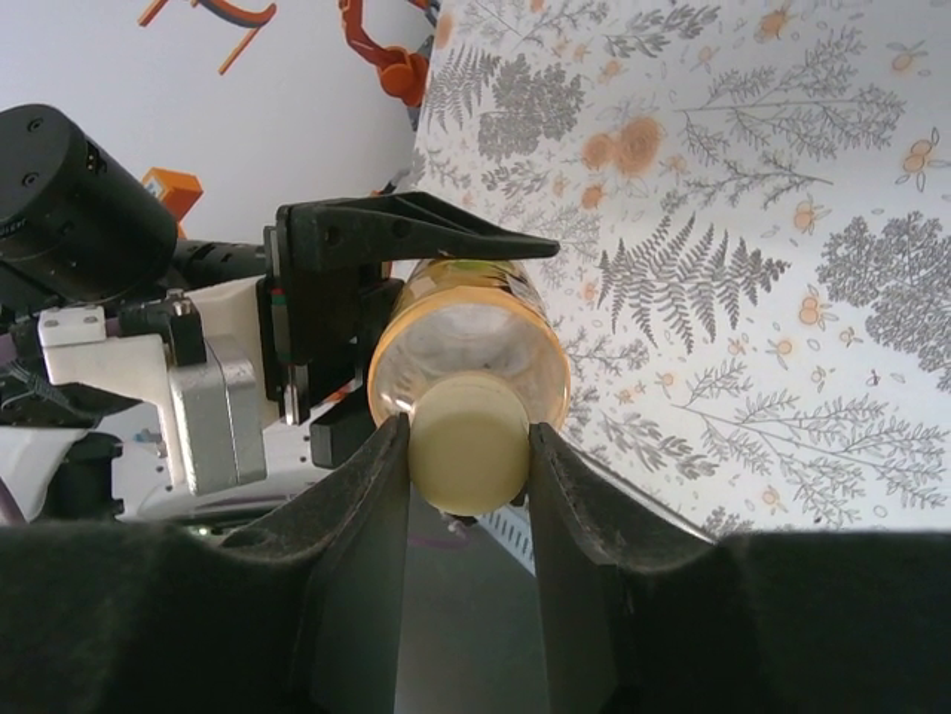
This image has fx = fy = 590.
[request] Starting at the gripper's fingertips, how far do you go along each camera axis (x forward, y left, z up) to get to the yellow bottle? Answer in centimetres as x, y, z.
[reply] (1.9, 0.6, 2.7)
